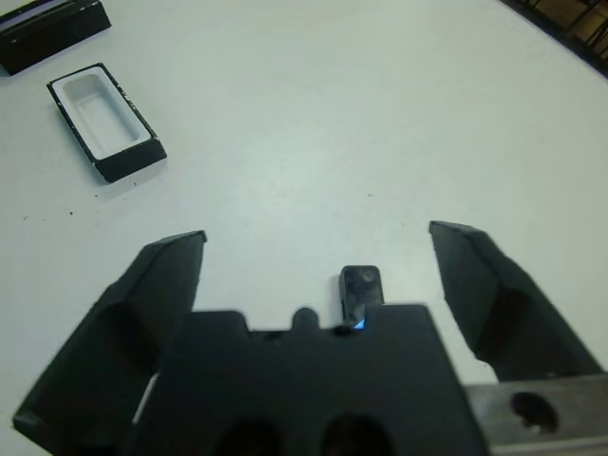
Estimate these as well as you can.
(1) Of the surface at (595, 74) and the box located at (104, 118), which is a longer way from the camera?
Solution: The surface at (595, 74).
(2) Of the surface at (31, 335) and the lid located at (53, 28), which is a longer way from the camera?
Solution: The lid located at (53, 28).
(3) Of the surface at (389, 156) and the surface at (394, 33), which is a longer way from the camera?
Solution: The surface at (394, 33).
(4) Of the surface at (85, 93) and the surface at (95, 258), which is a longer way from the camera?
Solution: The surface at (85, 93).
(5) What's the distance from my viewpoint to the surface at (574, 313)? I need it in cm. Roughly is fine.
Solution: 21 centimeters.
